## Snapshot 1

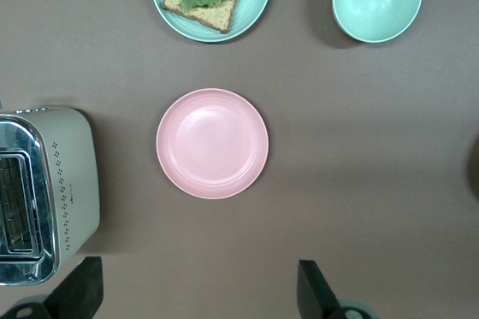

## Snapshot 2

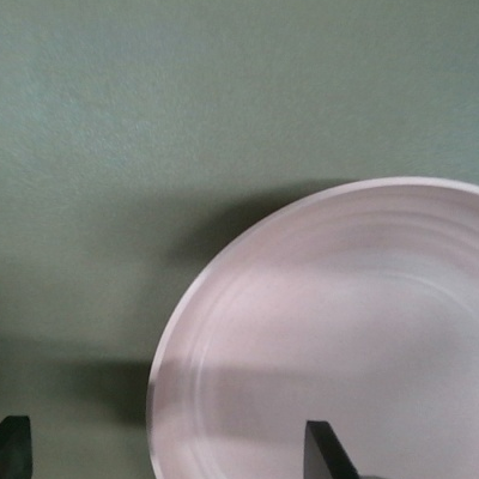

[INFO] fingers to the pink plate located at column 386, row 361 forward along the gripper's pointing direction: 4.6 cm
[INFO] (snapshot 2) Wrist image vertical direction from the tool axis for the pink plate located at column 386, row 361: up
